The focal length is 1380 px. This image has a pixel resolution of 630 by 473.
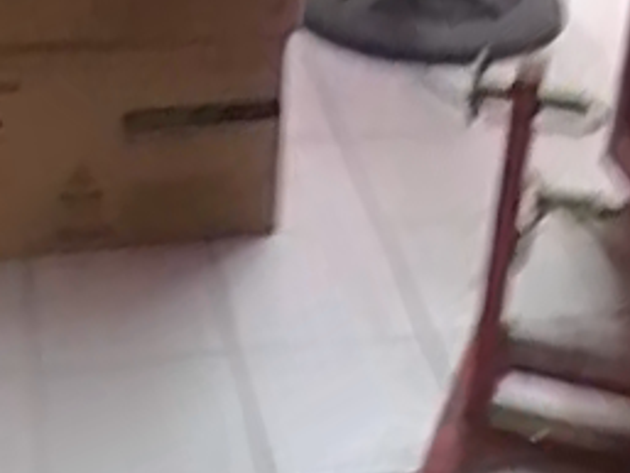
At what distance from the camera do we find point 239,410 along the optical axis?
1389 mm

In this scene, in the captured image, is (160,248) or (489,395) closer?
(489,395)

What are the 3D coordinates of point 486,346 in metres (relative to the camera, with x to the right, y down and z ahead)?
(0.160, 0.103, 1.298)

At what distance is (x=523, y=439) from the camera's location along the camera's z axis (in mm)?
1285

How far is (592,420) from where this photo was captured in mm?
1316

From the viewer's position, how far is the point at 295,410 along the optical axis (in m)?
1.400

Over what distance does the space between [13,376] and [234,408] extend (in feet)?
0.735

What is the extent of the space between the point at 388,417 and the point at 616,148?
1.663ft

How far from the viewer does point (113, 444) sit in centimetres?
136.0

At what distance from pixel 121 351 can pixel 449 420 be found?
1.138 ft

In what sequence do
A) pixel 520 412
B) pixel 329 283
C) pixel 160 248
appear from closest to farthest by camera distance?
pixel 520 412 < pixel 329 283 < pixel 160 248

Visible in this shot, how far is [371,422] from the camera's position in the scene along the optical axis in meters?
1.418

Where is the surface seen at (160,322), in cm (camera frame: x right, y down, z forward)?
(-16.2, 9.0, 144.5)

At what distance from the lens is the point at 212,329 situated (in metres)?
1.421

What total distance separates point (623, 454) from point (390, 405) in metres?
0.254

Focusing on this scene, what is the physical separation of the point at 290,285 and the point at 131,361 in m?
0.186

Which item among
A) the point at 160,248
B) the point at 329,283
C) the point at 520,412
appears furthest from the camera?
the point at 160,248

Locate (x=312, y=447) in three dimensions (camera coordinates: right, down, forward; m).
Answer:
(-0.003, 0.215, 1.402)

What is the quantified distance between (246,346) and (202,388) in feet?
0.204

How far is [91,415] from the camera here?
4.490ft

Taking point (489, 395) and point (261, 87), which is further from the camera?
point (261, 87)

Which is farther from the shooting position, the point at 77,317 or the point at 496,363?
the point at 77,317

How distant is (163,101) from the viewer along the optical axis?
57.12 inches
